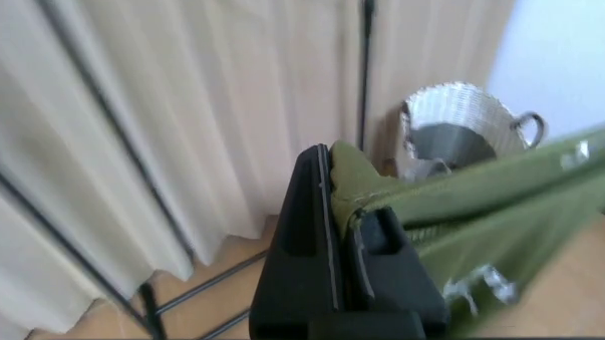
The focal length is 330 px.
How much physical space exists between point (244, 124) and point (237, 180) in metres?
0.172

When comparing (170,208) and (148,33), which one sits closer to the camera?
(148,33)

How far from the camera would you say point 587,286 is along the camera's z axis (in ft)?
3.415

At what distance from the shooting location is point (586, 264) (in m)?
1.090

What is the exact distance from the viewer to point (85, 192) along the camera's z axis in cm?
83.8

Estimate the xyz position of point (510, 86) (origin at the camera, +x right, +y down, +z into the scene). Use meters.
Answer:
(0.850, -0.341, 1.324)

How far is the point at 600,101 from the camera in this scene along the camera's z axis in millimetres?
1155

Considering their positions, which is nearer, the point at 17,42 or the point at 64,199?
the point at 17,42

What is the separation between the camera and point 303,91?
3.295ft

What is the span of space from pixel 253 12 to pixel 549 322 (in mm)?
1212

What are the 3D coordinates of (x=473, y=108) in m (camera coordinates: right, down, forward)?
(0.590, -0.212, 1.122)

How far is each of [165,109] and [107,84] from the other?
16.3cm

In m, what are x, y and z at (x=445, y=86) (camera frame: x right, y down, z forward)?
(0.483, -0.281, 1.094)

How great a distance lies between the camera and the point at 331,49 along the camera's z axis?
0.945 m

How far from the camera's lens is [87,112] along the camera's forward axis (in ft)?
2.225

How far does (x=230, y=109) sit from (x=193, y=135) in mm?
123

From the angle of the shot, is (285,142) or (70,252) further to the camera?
(285,142)

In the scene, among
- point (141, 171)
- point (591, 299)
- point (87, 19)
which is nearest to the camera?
point (87, 19)

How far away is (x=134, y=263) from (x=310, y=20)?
0.925 m

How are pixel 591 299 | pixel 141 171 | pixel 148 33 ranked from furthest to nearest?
pixel 591 299 > pixel 141 171 > pixel 148 33

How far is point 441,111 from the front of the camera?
1153 mm

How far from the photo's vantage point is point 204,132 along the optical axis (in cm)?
87.7

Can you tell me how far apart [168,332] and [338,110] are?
2.959 ft
